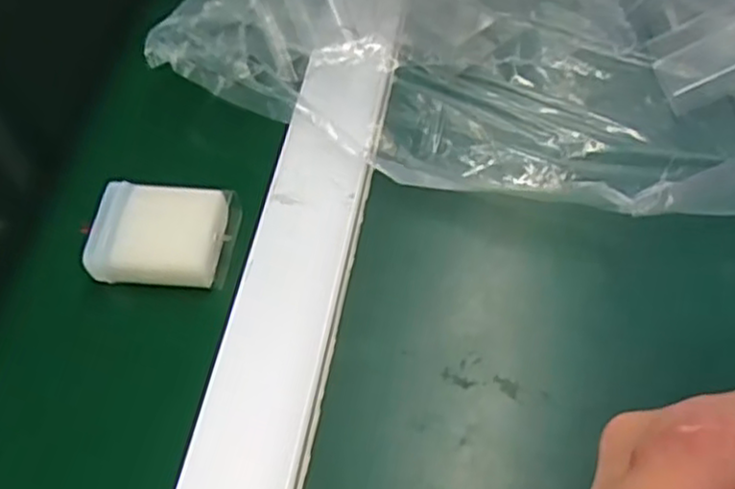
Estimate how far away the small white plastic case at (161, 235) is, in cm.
29.0
